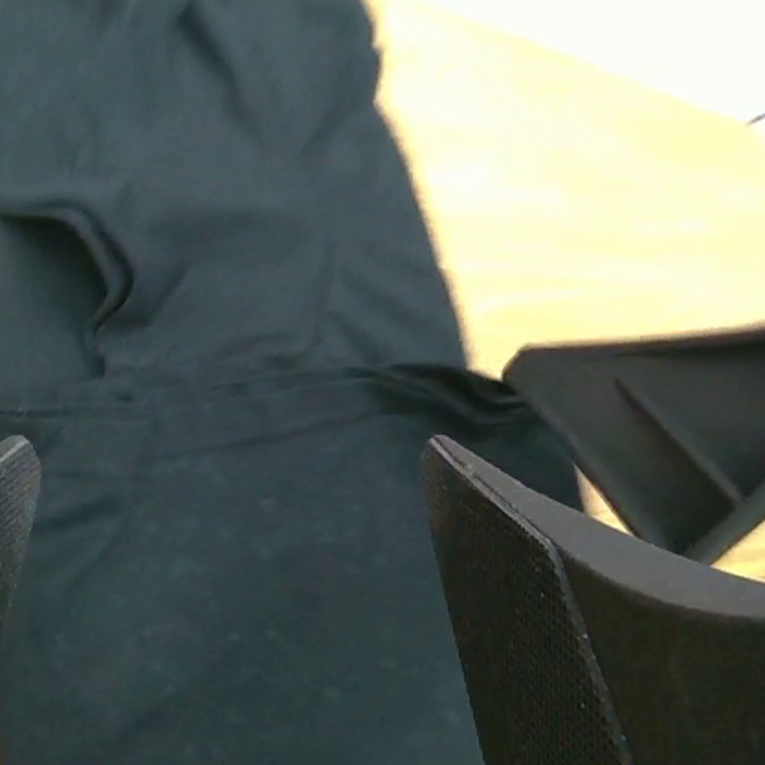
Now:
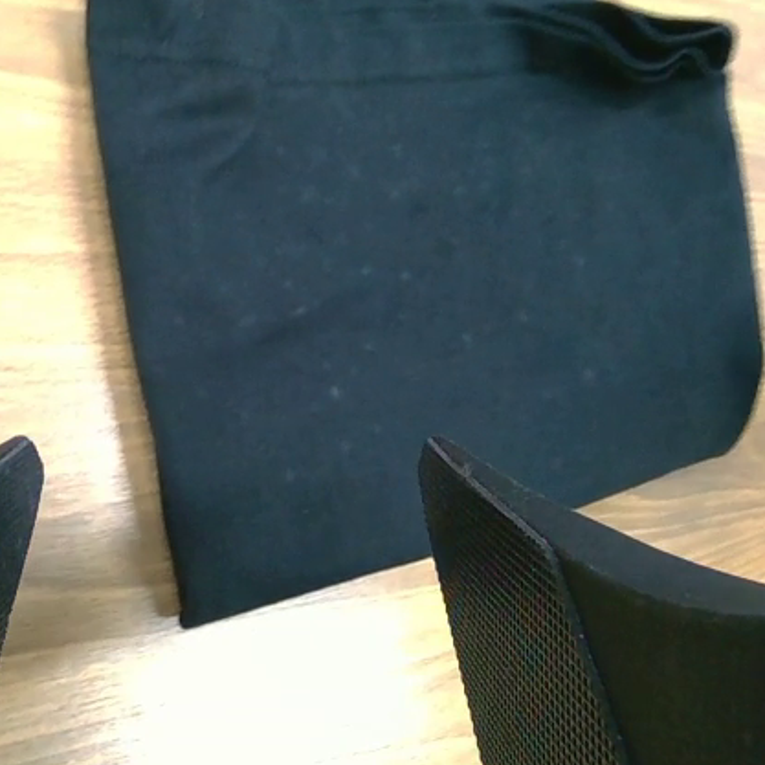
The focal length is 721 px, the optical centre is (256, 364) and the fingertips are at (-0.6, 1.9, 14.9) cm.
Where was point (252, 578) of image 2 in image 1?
out of view
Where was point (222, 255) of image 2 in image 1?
[92, 651]
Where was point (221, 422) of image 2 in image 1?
out of view
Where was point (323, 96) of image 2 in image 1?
[196, 465]
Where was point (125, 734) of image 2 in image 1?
out of view
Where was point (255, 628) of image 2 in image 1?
out of view
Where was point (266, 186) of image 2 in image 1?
[139, 567]
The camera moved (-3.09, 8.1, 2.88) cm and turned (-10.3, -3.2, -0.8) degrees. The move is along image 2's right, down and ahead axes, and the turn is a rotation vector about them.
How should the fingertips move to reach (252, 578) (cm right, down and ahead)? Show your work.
In image 1: out of view, so can't triangulate
Estimated depth: about 20.4 cm
Right of the camera = (x - centre x) * depth / focal length = (252 - 256) * 20.4 / 721 = -0.1 cm
Down from the camera = (y - centre y) * depth / focal length = (578 - 364) * 20.4 / 721 = 6.1 cm
From the fingertips = (right, down, depth) - fingertips = (-0.1, 6.1, 20.4) - (-0.6, 1.9, 14.9) = (0.5, 4.2, 5.5) cm
Between the fingers? no
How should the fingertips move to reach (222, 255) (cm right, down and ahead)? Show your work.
In image 1: (92, 651)
Lens distortion: small
With the camera's turn undone = (92, 651) rotated by (10.3, 3.2, 0.8) degrees = (138, 505)
Parallax in y = 505 - 255 = 250 px
Pixels from centre = 505 - 364 = 141 px
Depth = (focal length * move down - pixels from centre * move ahead) / parallax = (721 * 8.1 - 141 * 2.88) / 250 = (5840.1 - 406.08) / 250 = 5434.02 / 250 = 21.7 cm
Right of the camera = (x - centre x) * depth / focal length = (222 - 256) * 21.7 / 721 = -1.0 cm
Down from the camera = (y - centre y) * depth / focal length = (255 - 364) * 21.7 / 721 = -3.3 cm
From the fingertips = (right, down, depth) - fingertips = (-1.0, -3.3, 21.7) - (-0.6, 1.9, 14.9) = (-0.4, -5.2, 6.8) cm
Between the fingers? no
